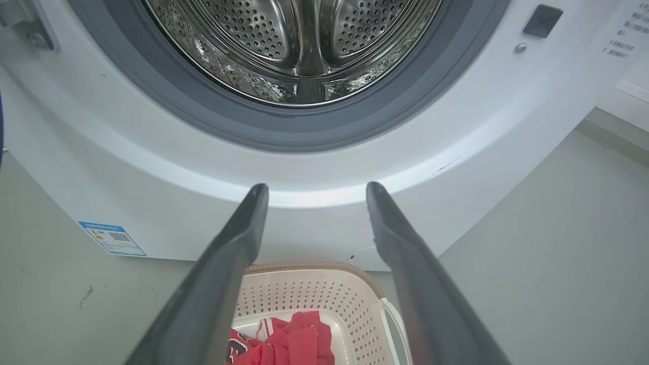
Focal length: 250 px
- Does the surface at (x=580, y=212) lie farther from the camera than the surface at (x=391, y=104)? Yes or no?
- yes
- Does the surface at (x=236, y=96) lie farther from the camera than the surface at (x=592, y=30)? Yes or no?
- yes
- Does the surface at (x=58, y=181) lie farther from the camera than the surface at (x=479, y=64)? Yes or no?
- yes
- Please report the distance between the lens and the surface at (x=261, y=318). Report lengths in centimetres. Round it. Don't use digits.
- forty-three centimetres
